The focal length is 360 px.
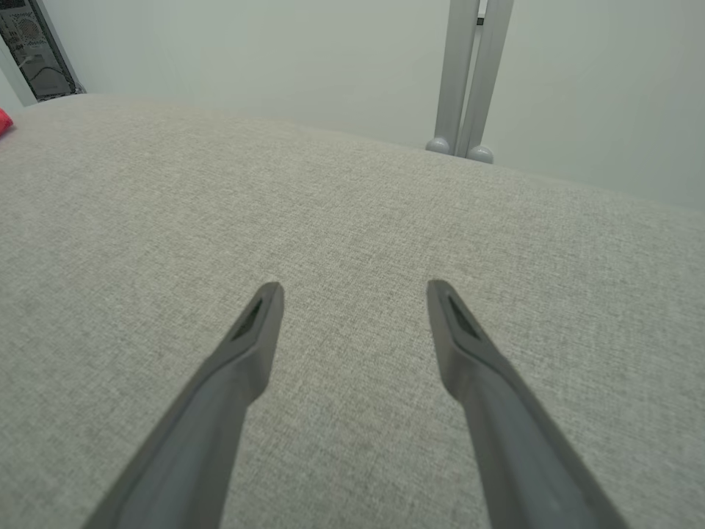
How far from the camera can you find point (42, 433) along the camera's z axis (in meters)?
0.127

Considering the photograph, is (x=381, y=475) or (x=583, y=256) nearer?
(x=381, y=475)

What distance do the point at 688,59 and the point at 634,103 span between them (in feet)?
0.210

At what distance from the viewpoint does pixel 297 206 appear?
226 millimetres

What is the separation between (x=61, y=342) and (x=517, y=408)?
18.3 centimetres

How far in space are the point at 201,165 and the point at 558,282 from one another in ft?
0.812

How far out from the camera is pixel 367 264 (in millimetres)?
187

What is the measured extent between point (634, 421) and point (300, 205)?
0.190 metres

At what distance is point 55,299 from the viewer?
0.564ft

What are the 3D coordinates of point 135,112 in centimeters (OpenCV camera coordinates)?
(-23.1, -16.3, 37.3)

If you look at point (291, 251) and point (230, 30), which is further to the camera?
point (230, 30)

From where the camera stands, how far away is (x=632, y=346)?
0.497 ft

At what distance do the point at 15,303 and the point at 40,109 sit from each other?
0.366m

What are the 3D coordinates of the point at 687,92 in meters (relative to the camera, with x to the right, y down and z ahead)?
(0.389, -0.199, 0.413)

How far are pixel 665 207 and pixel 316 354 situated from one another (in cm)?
24.9

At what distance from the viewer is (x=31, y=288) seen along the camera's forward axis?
17.9 centimetres

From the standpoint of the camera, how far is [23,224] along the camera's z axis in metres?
0.219

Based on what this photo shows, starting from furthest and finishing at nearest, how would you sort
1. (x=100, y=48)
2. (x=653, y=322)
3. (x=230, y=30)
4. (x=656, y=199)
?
(x=100, y=48) > (x=230, y=30) > (x=656, y=199) > (x=653, y=322)

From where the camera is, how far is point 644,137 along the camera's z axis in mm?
462

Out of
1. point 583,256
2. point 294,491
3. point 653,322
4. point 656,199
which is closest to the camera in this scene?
point 294,491

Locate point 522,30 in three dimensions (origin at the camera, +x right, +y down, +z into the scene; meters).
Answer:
(0.213, -0.294, 0.451)

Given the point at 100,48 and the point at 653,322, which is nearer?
the point at 653,322

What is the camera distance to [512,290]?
0.569ft
